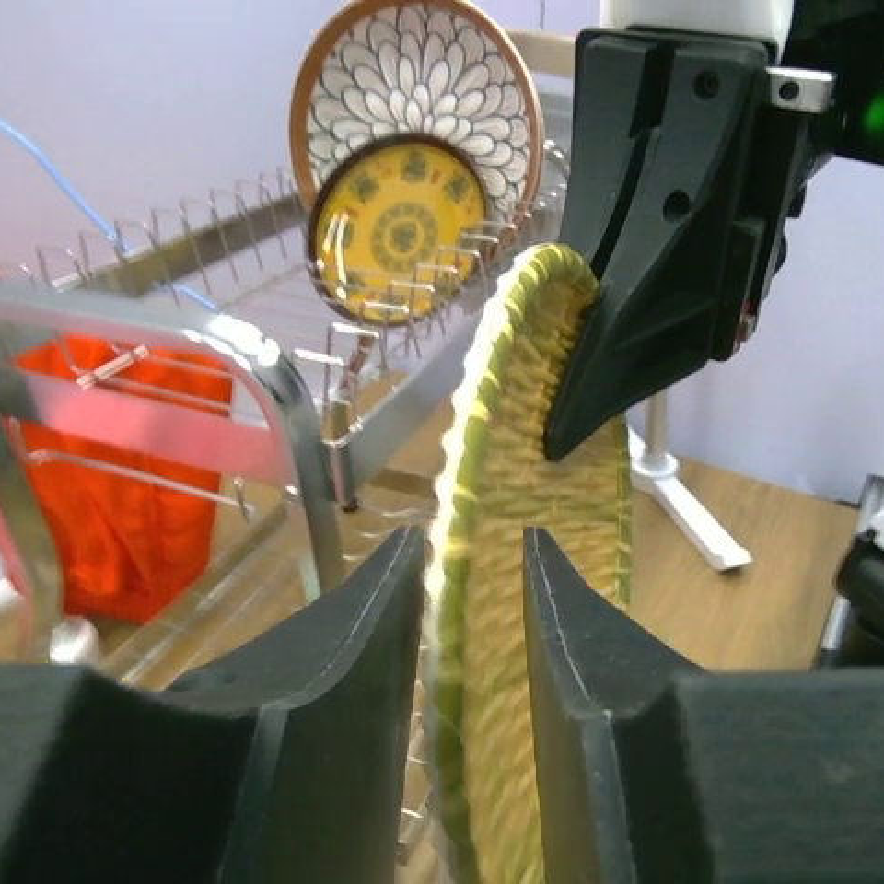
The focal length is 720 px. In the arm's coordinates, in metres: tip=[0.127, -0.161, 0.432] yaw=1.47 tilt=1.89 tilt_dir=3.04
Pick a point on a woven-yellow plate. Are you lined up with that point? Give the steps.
Woven-yellow plate: at (500, 488)
Going straight down, the gripper lands at: (471, 541)
Gap right in the image ~ 0.005 m
Gap up in the image ~ 0.036 m
Image right, in the arm's axes = (cos(yaw), sin(yaw)) = (cos(1.47), sin(1.47)) = (0.101, 0.995)
Image up, in the arm's axes = (-sin(yaw), cos(yaw)) = (-0.995, 0.101)
Move = gap right * image right + gap up * image up = 0.005 * (0.101, 0.995) + 0.036 * (-0.995, 0.101) = (-0.035, 0.009) m
Goal = tip + move = (0.127, -0.161) + (-0.035, 0.009) = (0.092, -0.152) m
Length of the move = sqrt((-0.035)**2 + 0.009**2) = 0.036 m
Lined up (within 0.02 m)? 0.036 >= 0.02, so no
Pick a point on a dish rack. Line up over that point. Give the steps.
Dish rack: at (336, 450)
Going straight down, the gripper lands at: (471, 541)
Gap right in the image ~ -0.060 m
Gap up in the image ~ 0.126 m
Image right, in the arm's axes = (cos(yaw), sin(yaw)) = (cos(1.47), sin(1.47)) = (0.101, 0.995)
Image up, in the arm's axes = (-sin(yaw), cos(yaw)) = (-0.995, 0.101)
Move = gap right * image right + gap up * image up = -0.060 * (0.101, 0.995) + 0.126 * (-0.995, 0.101) = (-0.131, -0.047) m
Goal = tip + move = (0.127, -0.161) + (-0.131, -0.047) = (-0.004, -0.208) m
Length of the move = sqrt((-0.131)**2 + (-0.047)**2) = 0.139 m
Lined up to begin with (within 0.02 m)? 0.139 >= 0.02, so no
